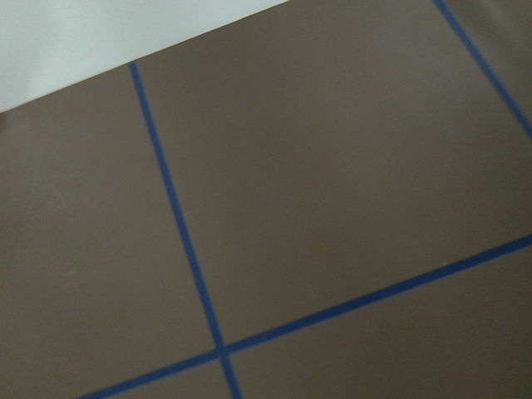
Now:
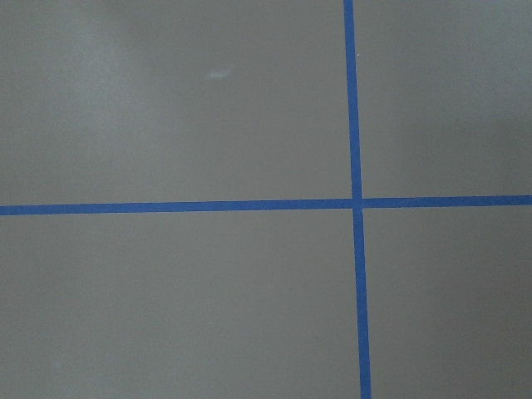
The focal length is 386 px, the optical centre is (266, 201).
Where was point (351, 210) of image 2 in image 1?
[218, 360]
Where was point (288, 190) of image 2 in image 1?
[157, 360]
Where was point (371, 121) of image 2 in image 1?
[213, 268]
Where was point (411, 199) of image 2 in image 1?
[270, 330]
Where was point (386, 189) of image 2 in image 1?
[245, 329]
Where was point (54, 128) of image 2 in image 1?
out of view
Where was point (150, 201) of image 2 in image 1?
out of view
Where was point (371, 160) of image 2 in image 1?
[224, 304]
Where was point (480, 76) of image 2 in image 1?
[296, 194]
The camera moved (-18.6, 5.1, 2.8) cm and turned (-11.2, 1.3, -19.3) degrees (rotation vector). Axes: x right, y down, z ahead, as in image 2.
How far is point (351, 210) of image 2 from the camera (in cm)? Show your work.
In image 1: (218, 360)
Lens distortion: small
With the camera's turn undone = (218, 360) rotated by (11.2, -1.3, 19.3) degrees = (177, 255)
Shift in x = 177 - 351 = -174 px
Pixels from centre = 177 - 266 = -89 px
Depth = (focal length * move right - pixels from centre * move ahead) / shift = (386 * (-18.6) - (-89) * 2.8) / (-174) = (-7179.6 - (-249.2)) / (-174) = -6930.4 / (-174) = 39.8 cm
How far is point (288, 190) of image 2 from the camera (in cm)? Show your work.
In image 1: (157, 360)
Lens distortion: small
With the camera's turn undone = (157, 360) rotated by (11.2, -1.3, 19.3) degrees = (121, 236)
Shift in x = 121 - 288 = -167 px
Pixels from centre = 121 - 266 = -145 px
Depth = (focal length * move right - pixels from centre * move ahead) / shift = (386 * (-18.6) - (-145) * 2.8) / (-167) = (-7179.6 - (-406)) / (-167) = -6773.6 / (-167) = 40.6 cm
